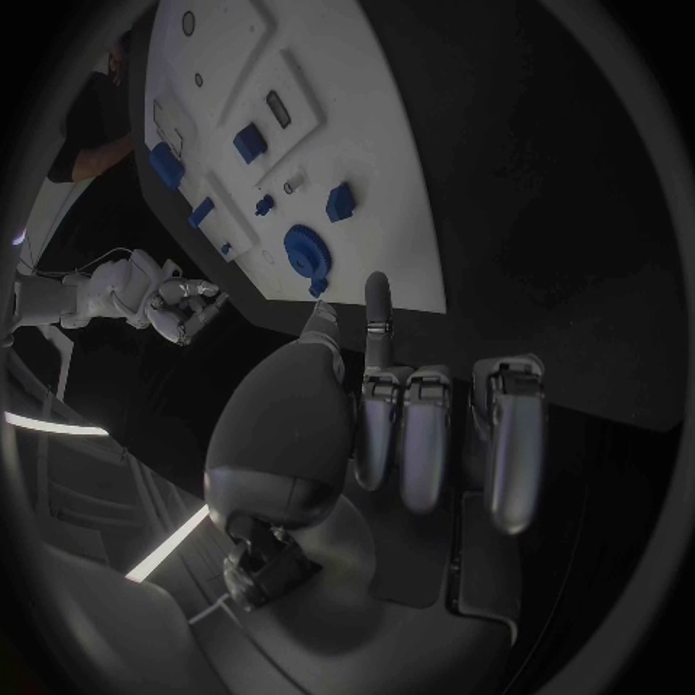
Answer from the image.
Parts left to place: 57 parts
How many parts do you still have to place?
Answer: There are 57 parts left to place.
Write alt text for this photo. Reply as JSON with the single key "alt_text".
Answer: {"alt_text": "Wrist-camera view of a dark robotic hand near a pale board holding several blue parts, with another robotic hand to the left."}
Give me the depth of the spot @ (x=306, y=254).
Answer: Around 0.203 metres
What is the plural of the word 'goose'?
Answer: The plural of 'goose' is 'geese'.
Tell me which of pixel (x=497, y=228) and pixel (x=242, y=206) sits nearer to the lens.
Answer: Pixel (x=497, y=228)
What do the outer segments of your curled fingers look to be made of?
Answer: They look like smooth, shiny metal or a metallic-finished plastic.
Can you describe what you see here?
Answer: My dark mechanical hand is in front of a pale work surface with blue parts on it, including a toothed gear, while another robotic hand reaches in from the left and a person's arm shows at the upper left.
